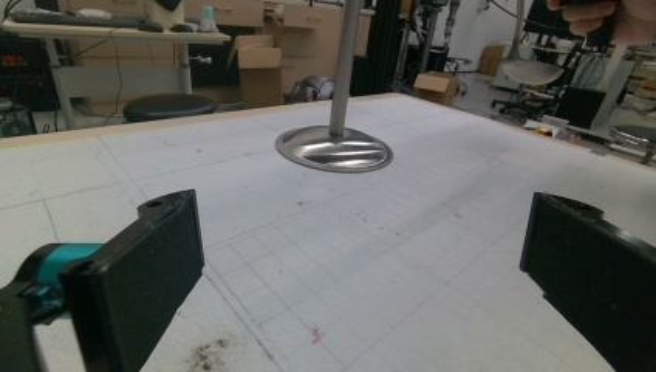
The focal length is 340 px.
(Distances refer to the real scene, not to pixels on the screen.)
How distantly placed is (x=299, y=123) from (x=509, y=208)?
31.9cm

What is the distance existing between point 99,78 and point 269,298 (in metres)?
2.046

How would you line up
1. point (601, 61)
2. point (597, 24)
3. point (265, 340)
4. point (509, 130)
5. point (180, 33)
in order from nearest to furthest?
point (265, 340)
point (597, 24)
point (509, 130)
point (180, 33)
point (601, 61)

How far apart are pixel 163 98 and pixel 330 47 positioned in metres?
1.970

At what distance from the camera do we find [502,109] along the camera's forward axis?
129.85 inches

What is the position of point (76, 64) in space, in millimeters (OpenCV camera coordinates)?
(-1444, -698, 1910)

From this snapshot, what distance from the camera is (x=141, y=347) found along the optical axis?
6.3 centimetres

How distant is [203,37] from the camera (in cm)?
151.7

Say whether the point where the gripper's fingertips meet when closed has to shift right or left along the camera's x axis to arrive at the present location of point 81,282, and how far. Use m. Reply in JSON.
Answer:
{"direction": "left", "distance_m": 0.048}

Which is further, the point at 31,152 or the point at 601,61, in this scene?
the point at 601,61

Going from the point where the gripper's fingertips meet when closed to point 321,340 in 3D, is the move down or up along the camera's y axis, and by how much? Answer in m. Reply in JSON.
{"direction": "down", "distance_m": 0.075}

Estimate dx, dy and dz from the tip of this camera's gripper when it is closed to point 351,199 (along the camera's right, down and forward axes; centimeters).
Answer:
(1.3, 0.5, 21.0)

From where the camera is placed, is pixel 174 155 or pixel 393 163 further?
pixel 393 163

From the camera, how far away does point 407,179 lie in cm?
38.3

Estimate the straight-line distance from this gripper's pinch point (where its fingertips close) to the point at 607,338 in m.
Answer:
0.070

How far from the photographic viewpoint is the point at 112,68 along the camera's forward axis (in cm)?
177.0

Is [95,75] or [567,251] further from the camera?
[95,75]

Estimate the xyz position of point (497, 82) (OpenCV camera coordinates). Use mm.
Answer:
(1882, -1147, 3718)

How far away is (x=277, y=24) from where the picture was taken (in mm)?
2523

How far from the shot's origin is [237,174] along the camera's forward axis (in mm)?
343

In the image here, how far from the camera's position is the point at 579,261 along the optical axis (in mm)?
75

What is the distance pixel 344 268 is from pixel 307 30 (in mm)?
2823

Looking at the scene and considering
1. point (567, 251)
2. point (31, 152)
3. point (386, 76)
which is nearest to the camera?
point (567, 251)

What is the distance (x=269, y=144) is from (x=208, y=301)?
262mm

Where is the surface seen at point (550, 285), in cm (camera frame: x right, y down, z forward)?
(5.6, 2.5, 8.5)

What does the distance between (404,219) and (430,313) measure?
0.108 m

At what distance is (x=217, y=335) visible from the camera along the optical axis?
174 millimetres
